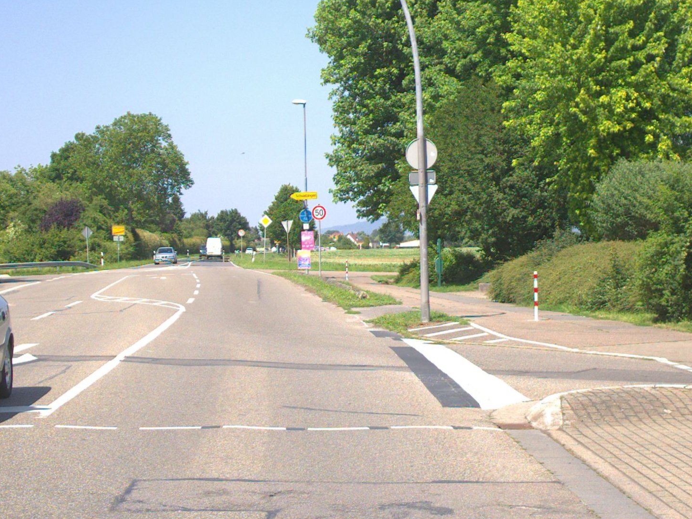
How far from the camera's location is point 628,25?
174 feet

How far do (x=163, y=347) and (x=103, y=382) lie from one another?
5.94m

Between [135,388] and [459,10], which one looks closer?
[135,388]

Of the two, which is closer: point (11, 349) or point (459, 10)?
point (11, 349)

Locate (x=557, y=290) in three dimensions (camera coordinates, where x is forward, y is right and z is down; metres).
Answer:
(37.79, 4.90, 0.72)

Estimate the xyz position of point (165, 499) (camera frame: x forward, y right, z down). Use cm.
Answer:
(951, -105, 139)

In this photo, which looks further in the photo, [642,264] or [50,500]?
[642,264]

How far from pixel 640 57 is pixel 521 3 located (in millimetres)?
9666

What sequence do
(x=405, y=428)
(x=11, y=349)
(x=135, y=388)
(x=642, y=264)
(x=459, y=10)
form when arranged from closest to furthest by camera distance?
(x=405, y=428) < (x=11, y=349) < (x=135, y=388) < (x=642, y=264) < (x=459, y=10)

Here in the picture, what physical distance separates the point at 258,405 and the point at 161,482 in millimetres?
4812

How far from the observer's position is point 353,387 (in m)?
17.0

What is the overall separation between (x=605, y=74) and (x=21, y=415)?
42.4 metres

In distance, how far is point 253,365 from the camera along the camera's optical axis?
64.5 ft

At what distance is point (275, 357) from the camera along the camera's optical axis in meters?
21.3

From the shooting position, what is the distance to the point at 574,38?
176 ft

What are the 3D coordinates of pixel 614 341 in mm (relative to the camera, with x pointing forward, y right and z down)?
(23971, 3929, 1204)

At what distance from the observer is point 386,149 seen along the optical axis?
67688 millimetres

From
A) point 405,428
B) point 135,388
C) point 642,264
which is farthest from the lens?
point 642,264

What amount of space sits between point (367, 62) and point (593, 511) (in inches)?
2320

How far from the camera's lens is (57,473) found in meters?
10.6

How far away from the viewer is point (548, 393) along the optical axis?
16.1 m

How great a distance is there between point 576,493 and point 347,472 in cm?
165

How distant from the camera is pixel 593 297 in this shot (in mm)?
35032
